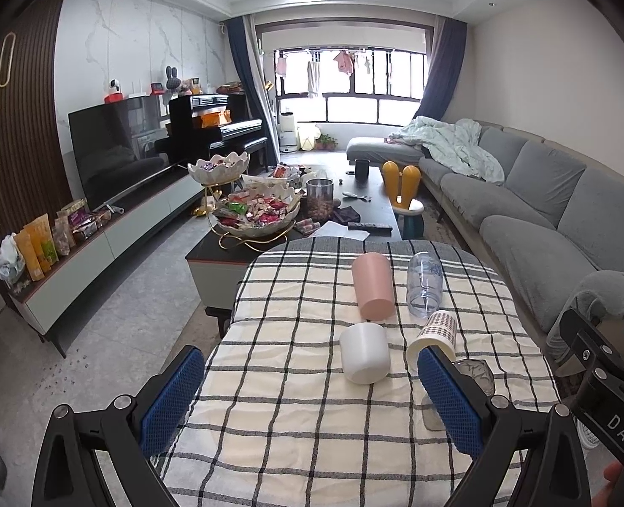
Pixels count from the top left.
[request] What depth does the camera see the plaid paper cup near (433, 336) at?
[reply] About 30.5cm.
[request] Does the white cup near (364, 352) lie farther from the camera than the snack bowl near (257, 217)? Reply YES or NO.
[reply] NO.
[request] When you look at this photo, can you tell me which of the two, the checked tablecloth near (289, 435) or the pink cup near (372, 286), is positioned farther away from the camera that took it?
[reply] The pink cup.
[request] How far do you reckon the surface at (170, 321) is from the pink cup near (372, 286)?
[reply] About 106.3cm.
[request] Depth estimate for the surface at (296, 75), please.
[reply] About 376.1cm.
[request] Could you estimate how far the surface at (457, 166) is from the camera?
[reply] About 173.4cm.
